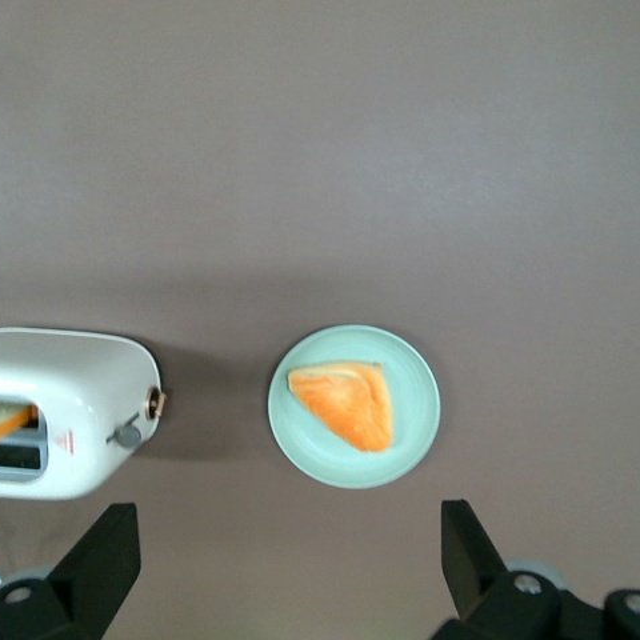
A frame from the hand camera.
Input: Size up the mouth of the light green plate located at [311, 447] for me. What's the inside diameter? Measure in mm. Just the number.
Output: 183
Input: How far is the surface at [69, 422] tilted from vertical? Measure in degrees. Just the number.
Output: 85
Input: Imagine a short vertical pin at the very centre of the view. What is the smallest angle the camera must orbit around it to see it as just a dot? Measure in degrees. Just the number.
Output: 11
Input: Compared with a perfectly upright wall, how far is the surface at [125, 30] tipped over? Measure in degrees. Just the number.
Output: 90
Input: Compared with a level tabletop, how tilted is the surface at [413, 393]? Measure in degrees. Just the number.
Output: 8
